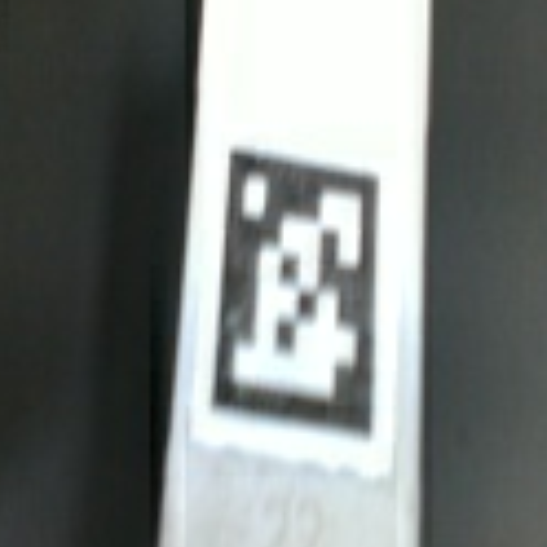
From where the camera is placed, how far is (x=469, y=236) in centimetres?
12.3

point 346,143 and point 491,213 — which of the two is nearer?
point 346,143

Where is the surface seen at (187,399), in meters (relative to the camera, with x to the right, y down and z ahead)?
(-0.010, 0.009, 0.084)

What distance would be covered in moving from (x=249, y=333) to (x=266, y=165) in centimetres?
1.3

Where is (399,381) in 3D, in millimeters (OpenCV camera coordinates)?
(16, 8, 86)

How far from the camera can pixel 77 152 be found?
122 millimetres

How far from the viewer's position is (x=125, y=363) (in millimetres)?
115

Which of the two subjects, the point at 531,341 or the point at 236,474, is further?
the point at 531,341

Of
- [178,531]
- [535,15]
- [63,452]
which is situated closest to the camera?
[178,531]

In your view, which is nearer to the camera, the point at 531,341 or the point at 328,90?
the point at 328,90

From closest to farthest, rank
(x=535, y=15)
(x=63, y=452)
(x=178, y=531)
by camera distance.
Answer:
1. (x=178, y=531)
2. (x=63, y=452)
3. (x=535, y=15)

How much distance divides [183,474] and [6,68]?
0.214 feet

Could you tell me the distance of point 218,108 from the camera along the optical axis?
92mm

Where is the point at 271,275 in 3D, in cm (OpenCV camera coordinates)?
(0.0, 0.0, 8.8)

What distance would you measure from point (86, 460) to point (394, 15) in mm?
61

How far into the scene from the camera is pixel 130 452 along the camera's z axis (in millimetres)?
112

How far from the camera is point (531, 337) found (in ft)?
0.394

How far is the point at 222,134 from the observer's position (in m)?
0.092

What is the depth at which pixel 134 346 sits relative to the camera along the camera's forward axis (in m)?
0.116

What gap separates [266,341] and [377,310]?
0.014 m

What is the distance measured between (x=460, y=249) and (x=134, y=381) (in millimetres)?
58

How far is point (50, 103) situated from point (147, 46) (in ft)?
0.059

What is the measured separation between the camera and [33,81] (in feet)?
0.407
